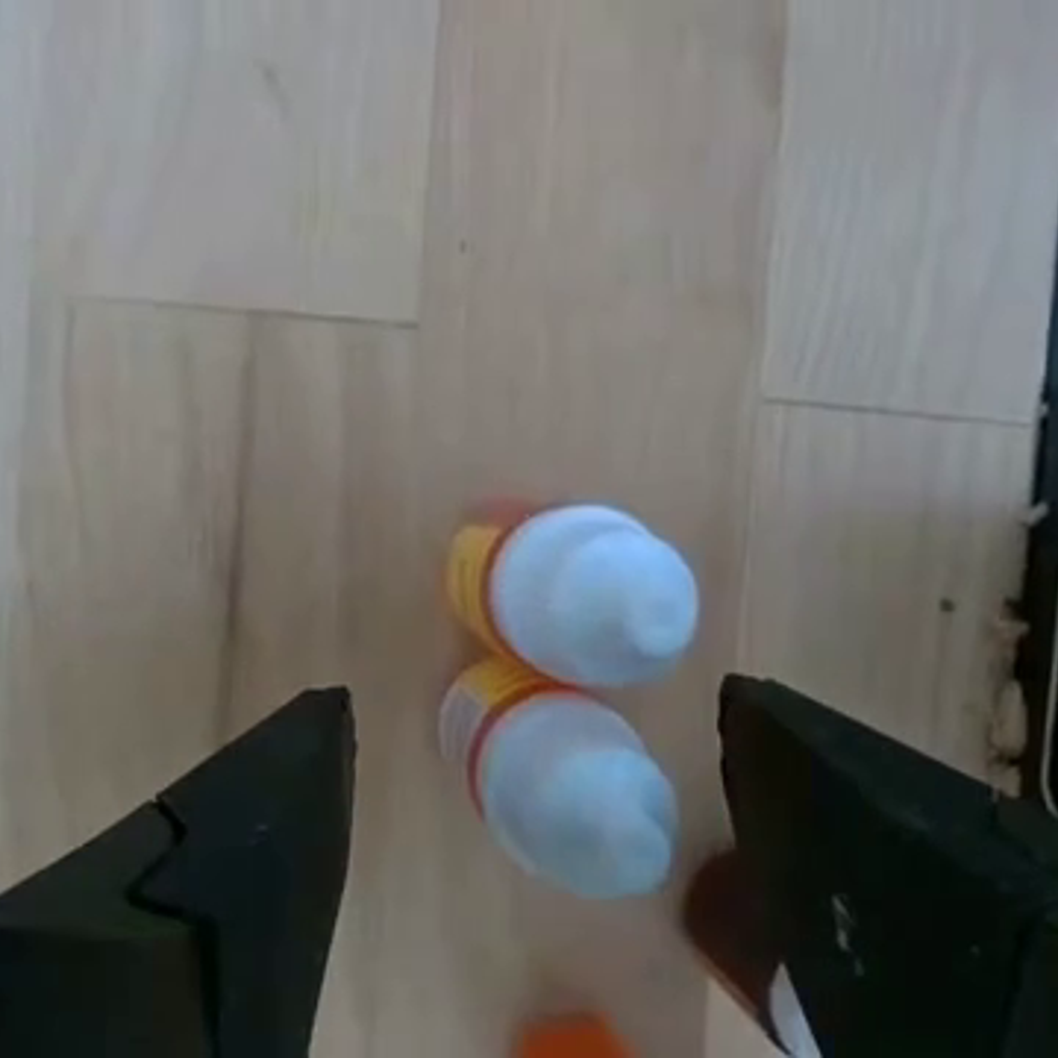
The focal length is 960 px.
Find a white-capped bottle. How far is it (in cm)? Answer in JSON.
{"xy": [568, 789], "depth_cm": 8.5}
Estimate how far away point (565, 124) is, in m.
0.122
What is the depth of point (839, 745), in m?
0.084
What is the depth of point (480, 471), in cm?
12.3
